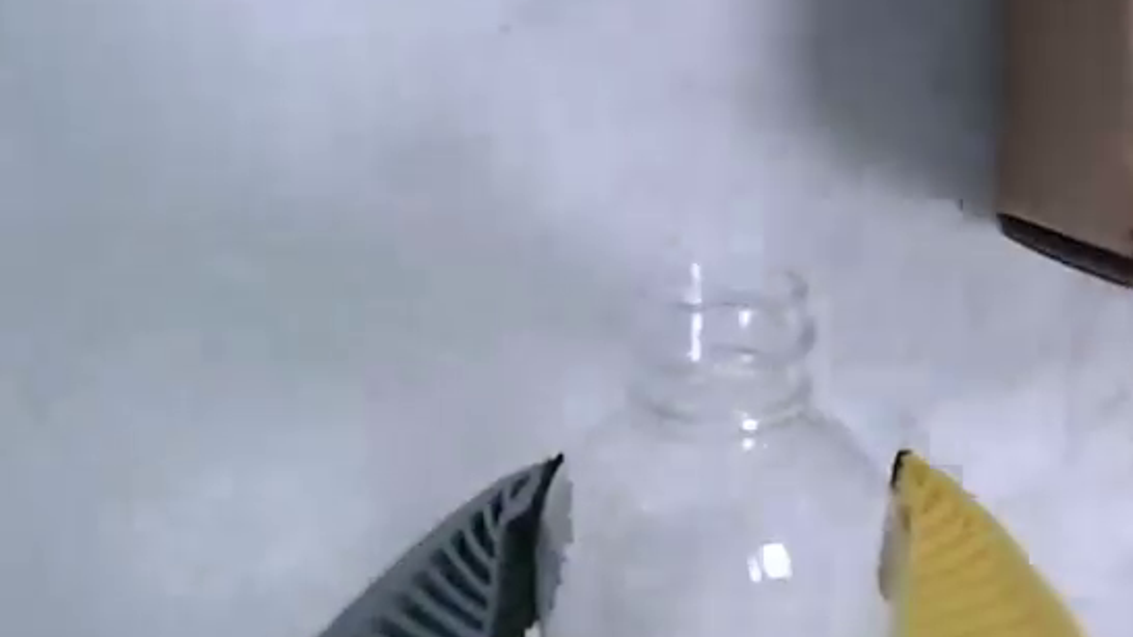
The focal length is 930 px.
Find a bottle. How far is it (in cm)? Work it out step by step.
Location: (716, 621)
Edges: (546, 547), (880, 547)
Size in the image = 880 - 546 = 334 px
Real size: about 3.9 cm
Depth = focal length * real size / size in the image = 930 * 3.9 / 334 = 10.9 cm
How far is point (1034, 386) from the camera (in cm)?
16.0
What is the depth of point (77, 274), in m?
0.16
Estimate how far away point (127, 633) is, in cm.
17.5
